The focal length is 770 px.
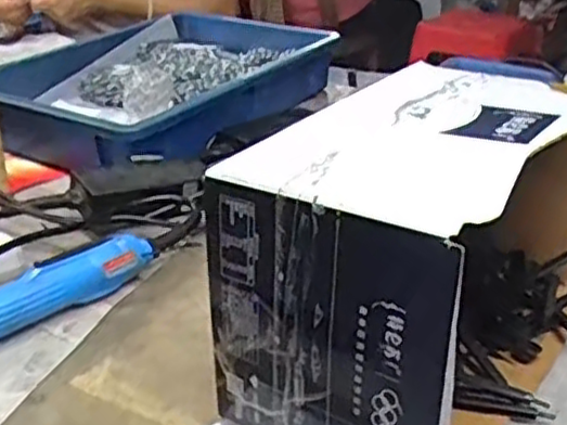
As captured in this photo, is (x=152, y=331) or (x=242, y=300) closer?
(x=242, y=300)

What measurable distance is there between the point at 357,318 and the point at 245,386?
10.1cm

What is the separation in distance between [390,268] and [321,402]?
98 millimetres

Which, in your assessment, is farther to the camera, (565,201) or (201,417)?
(565,201)

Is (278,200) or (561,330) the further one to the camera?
(561,330)

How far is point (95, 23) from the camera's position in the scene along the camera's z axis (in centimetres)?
136.7

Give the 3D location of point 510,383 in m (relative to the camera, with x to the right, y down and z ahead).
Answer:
(0.150, 0.113, 0.508)

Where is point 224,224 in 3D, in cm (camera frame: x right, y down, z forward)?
(-3.2, 0.7, 42.2)

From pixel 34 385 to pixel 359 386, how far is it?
9.70 inches

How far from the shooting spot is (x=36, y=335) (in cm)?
57.7

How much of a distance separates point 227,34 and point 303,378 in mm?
832

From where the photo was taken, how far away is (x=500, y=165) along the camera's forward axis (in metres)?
0.43

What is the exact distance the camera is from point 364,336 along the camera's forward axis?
38.9cm

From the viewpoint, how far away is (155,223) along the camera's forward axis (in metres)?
0.70

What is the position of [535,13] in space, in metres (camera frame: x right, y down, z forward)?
(0.876, -0.693, 2.678)

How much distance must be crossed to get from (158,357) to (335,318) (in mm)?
198

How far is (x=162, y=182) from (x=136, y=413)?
0.29 metres

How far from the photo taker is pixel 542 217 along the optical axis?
0.57m

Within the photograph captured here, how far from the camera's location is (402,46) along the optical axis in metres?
2.50

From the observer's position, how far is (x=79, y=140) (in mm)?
810

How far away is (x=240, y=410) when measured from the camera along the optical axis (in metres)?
0.47

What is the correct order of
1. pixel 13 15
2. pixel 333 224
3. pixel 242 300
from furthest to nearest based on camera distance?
1. pixel 13 15
2. pixel 242 300
3. pixel 333 224

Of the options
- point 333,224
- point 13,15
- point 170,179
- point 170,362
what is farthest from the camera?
point 13,15
